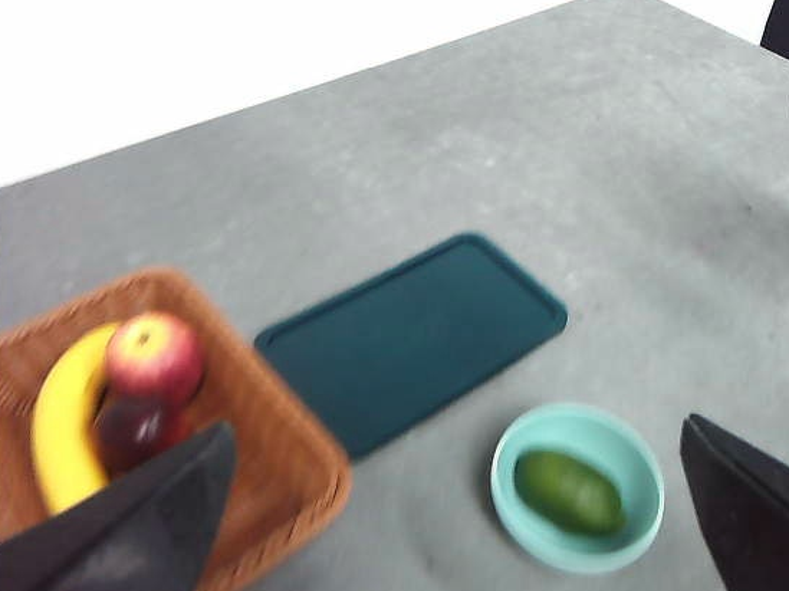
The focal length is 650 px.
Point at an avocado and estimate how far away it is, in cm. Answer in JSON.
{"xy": [566, 491], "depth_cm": 46.4}
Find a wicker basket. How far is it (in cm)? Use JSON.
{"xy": [292, 483], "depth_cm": 48.5}
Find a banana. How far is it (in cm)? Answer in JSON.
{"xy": [71, 473], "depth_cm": 44.9}
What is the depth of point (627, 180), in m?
0.785
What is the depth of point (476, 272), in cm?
66.6
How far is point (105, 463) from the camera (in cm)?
46.5
